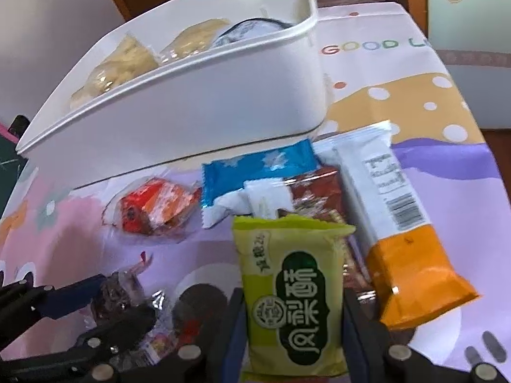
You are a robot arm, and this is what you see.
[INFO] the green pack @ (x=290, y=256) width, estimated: 3.6 cm
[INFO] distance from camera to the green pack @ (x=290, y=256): 10.5 cm
